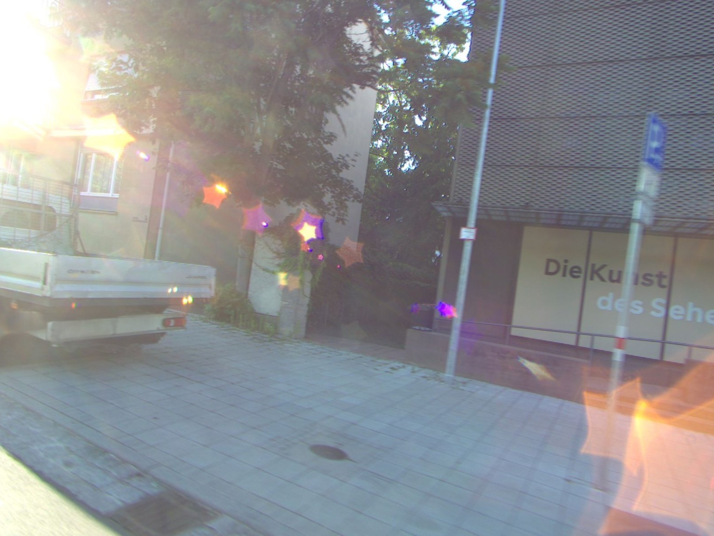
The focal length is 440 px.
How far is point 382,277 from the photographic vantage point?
16.8 metres

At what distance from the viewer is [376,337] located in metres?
11.9

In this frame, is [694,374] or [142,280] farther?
[694,374]

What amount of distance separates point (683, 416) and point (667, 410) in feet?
0.69

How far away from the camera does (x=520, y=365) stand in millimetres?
7388

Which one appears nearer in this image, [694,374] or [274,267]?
[694,374]

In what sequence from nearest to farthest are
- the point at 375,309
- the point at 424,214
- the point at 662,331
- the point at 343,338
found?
the point at 662,331, the point at 343,338, the point at 375,309, the point at 424,214

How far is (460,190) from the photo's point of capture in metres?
10.4

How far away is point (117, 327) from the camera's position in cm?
526

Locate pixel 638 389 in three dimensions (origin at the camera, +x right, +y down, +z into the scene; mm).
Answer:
(5058, 2105, 7872)

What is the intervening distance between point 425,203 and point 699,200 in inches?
696

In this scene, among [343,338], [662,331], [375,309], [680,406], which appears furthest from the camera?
[375,309]

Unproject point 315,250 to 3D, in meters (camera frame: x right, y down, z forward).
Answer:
(-0.93, -0.37, 9.86)

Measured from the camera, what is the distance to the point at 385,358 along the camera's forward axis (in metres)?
8.68

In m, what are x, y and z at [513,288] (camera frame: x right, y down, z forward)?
(3.74, 0.47, 10.48)

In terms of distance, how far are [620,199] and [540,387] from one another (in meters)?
4.47

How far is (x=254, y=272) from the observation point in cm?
1048

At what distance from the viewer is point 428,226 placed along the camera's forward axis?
3070 centimetres

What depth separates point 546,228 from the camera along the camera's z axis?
34.9 ft

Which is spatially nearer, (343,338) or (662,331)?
(662,331)

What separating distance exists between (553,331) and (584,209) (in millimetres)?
2702

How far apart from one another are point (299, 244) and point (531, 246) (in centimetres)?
545

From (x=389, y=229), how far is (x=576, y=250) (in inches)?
652
